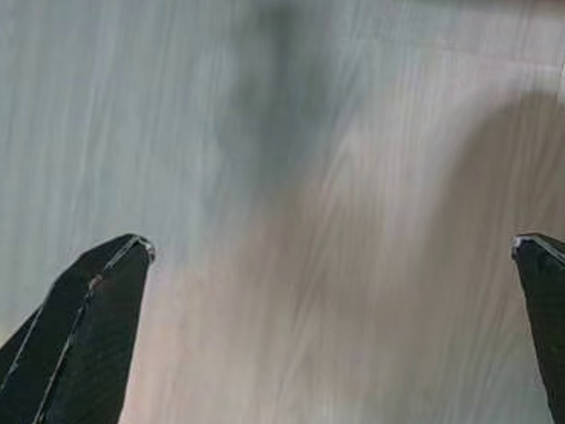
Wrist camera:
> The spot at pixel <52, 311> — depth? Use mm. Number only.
84
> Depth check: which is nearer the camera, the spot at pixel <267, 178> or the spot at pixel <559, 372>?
spot at pixel <559, 372>
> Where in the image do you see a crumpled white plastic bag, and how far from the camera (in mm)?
Not in this picture
